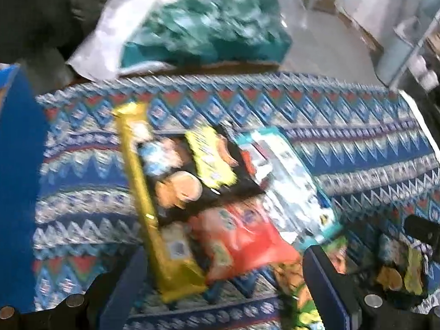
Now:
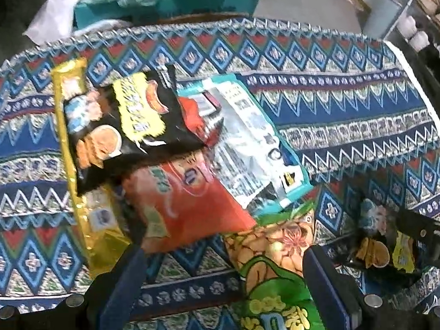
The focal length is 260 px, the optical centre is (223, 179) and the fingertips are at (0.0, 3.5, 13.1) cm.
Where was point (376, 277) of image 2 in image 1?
[391, 298]
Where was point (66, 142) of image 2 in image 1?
[142, 182]
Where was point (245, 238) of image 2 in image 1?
[293, 266]
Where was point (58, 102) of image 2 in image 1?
[127, 142]
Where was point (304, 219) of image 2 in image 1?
[339, 252]
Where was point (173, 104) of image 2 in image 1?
[239, 157]
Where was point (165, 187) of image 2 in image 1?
[230, 225]
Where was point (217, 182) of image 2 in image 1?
[271, 222]
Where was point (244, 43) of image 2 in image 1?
[284, 98]
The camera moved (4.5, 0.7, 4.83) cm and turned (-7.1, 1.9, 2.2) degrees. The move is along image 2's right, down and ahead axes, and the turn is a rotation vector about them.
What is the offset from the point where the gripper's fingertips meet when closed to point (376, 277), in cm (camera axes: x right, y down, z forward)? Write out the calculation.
In image 1: (391, 298)
Lens distortion: too large to triangulate
Depth ~ 20.7 cm
Right of the camera ~ 14.8 cm
Down from the camera ~ 9.5 cm
Offset = (right, down, depth) - fingertips = (14.8, 9.5, 20.7) - (0.0, 3.5, 13.1) = (14.8, 6.0, 7.6) cm
Would closing now pinch that exact spot? no
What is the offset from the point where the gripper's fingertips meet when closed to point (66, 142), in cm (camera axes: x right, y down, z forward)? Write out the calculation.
In image 1: (142, 182)
Lens distortion: too large to triangulate
Depth ~ 18.9 cm
Right of the camera ~ -13.1 cm
Down from the camera ~ -3.1 cm
Offset = (right, down, depth) - fingertips = (-13.1, -3.1, 18.9) - (0.0, 3.5, 13.1) = (-13.1, -6.6, 5.8) cm
Would closing now pinch that exact spot? no
